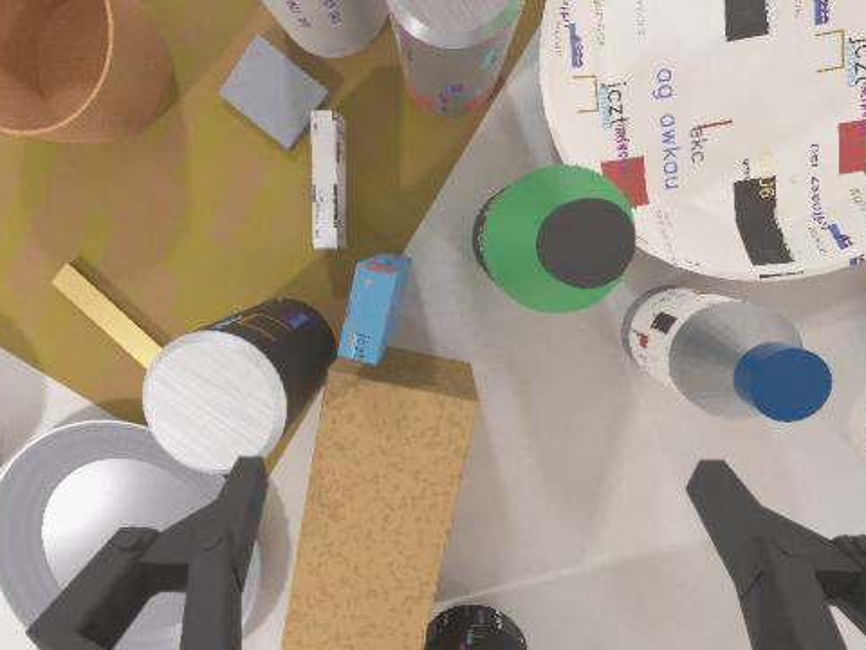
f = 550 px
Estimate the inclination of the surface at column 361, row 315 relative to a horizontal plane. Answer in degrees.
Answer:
0
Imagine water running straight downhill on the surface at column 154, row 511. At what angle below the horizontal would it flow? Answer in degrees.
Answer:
0
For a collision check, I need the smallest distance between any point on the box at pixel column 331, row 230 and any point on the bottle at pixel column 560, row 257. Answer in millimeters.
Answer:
77
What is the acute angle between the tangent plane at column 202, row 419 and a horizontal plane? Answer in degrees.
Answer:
0
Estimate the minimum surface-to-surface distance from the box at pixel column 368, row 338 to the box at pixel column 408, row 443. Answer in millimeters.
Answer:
16
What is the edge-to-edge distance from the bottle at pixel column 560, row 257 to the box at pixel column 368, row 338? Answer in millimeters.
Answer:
37
